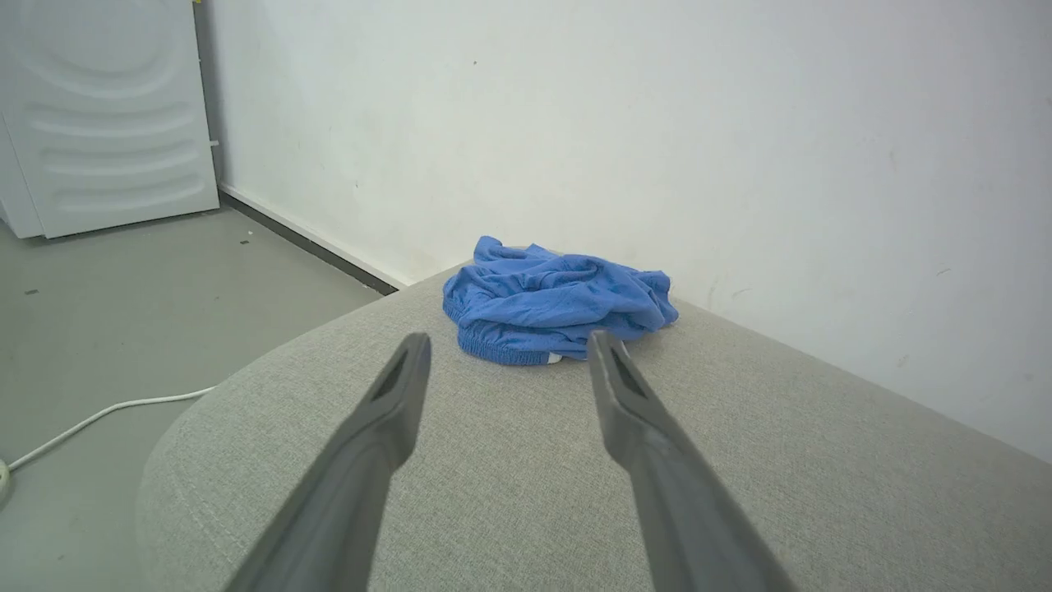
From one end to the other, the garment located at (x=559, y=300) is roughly 197mm.
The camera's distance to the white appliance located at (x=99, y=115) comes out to 1006mm.
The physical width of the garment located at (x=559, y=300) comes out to 96mm.
